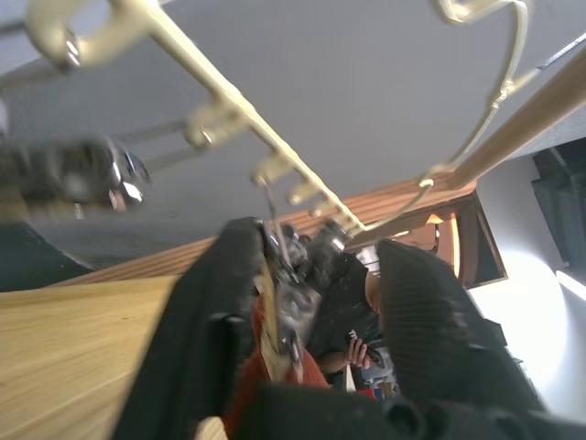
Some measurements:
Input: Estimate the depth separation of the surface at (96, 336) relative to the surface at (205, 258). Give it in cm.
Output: around 26.5 cm
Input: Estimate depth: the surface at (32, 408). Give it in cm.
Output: around 26.6 cm
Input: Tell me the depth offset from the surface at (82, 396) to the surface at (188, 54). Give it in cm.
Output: around -17.3 cm
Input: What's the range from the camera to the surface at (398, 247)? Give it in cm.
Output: around 9.4 cm
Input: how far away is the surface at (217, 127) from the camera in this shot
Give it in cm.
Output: around 17.4 cm
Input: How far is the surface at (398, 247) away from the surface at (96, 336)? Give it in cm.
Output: around 34.3 cm
